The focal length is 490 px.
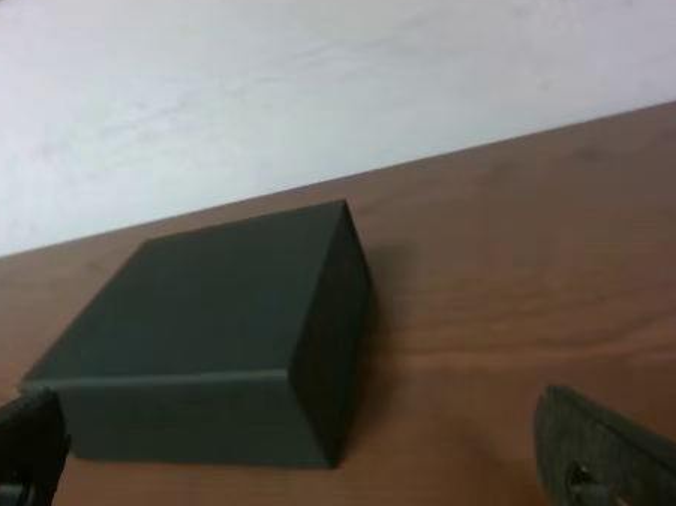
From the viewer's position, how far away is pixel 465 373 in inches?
12.41

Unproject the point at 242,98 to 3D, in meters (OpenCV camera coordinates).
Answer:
(-0.126, -0.203, 0.625)

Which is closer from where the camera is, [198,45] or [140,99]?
[198,45]

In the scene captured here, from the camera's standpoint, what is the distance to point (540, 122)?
1.911ft

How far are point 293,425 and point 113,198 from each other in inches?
24.47

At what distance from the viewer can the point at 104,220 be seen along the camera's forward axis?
0.783 meters

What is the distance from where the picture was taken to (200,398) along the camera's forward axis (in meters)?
0.271

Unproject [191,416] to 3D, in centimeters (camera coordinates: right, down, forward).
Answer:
(-8.7, 9.7, 28.2)

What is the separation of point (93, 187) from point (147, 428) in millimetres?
570

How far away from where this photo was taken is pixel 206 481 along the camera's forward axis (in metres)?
0.299

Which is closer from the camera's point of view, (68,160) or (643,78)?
(643,78)

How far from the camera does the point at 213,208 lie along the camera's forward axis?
2.255 ft

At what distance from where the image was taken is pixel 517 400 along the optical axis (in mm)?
288

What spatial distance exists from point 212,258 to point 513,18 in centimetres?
41.2

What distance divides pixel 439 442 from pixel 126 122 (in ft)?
2.010

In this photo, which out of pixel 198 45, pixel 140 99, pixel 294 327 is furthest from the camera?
pixel 140 99

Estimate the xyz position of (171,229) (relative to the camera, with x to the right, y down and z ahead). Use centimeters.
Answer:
(-23.8, -3.3, 67.4)

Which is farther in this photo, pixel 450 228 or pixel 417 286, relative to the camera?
pixel 450 228

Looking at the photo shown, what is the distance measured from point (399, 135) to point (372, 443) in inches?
16.60

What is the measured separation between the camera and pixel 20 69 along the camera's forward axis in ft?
2.163

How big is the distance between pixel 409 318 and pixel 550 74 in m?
0.354

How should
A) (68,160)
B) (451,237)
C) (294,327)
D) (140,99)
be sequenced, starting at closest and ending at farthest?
(294,327) < (451,237) < (140,99) < (68,160)

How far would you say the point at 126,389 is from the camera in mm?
281
